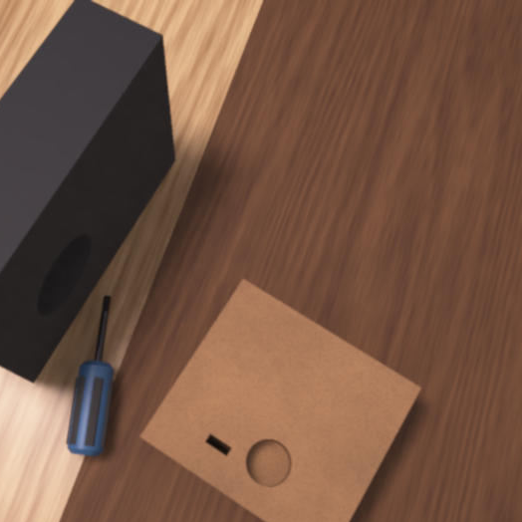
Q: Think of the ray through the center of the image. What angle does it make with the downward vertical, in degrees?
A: 19 degrees
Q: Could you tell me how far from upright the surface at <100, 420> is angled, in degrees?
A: 37 degrees
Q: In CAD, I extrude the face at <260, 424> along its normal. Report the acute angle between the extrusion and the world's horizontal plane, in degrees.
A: 90 degrees
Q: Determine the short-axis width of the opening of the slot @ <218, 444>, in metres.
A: 0.005 m
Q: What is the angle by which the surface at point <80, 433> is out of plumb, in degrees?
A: 84 degrees
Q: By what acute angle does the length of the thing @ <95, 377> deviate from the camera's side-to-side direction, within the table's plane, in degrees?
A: 86 degrees
